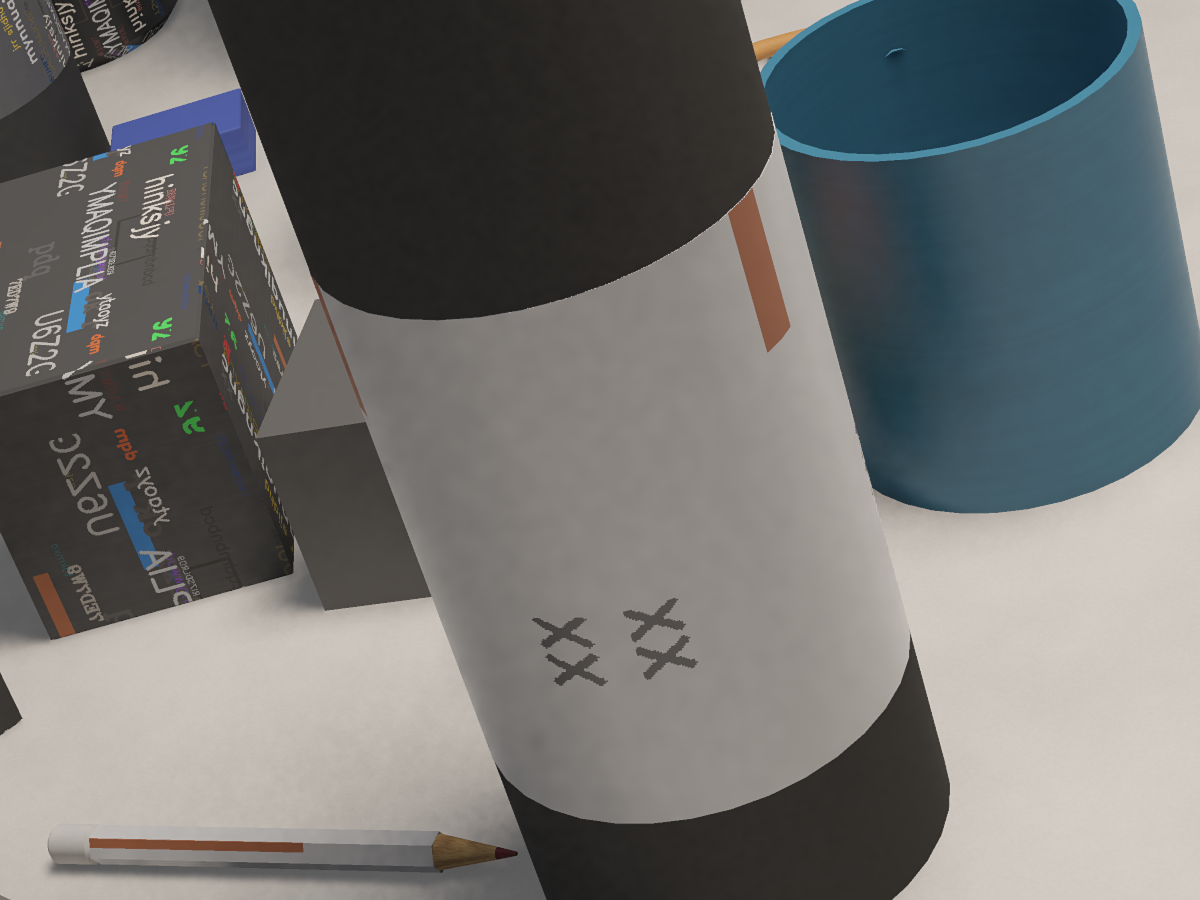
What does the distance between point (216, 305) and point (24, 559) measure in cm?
7.9

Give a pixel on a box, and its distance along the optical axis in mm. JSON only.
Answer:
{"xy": [137, 384], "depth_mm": 696}

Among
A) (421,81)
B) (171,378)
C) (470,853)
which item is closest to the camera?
(421,81)

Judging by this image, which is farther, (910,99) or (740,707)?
(910,99)

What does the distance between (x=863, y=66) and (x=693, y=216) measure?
22.0cm

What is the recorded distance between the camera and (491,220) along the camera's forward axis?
18.77 inches

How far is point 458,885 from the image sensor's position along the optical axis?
61.2 centimetres

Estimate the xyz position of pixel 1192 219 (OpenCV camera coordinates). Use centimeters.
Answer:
(15.4, -6.0, 75.4)

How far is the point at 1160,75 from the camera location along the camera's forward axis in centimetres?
82.3

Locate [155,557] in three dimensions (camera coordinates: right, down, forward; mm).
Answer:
(-111, 27, 723)

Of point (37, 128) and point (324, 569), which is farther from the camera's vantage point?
point (37, 128)

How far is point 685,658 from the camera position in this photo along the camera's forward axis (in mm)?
526

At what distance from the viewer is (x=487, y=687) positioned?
55.0cm

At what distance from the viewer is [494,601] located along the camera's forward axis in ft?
1.74

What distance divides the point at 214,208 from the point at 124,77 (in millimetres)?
287

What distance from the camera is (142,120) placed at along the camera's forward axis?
0.95 m

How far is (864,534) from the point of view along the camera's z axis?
54.7cm

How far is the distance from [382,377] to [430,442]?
0.047ft
